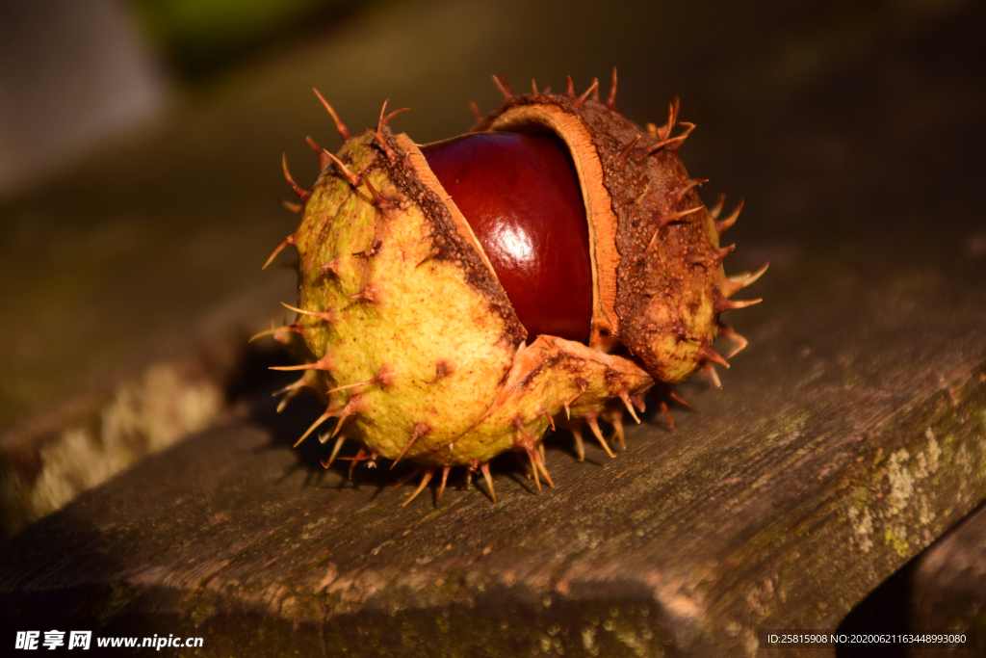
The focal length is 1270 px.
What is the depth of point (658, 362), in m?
0.160
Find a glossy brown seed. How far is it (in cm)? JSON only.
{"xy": [526, 223], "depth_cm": 15.8}
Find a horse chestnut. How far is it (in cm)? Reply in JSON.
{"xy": [502, 283], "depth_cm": 15.8}
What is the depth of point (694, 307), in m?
0.161
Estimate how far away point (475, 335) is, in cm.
15.3
